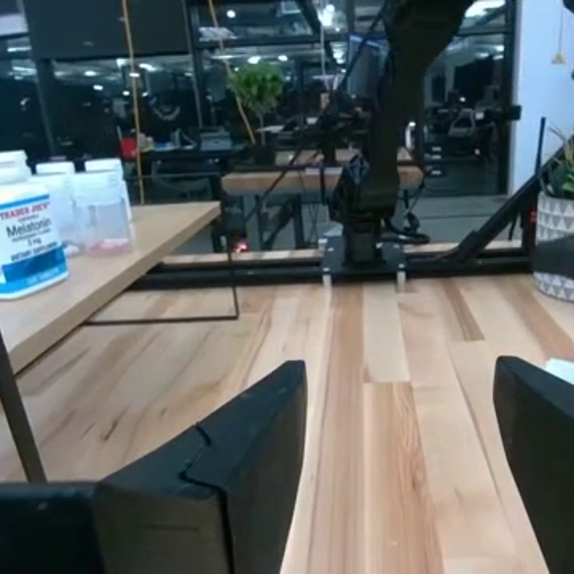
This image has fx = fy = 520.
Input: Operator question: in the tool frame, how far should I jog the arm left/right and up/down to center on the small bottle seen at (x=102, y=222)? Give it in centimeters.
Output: You'd move 20.3cm left and 2.9cm down.
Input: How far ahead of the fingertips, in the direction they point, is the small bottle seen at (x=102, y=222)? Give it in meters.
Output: 0.295m in the pointing direction.
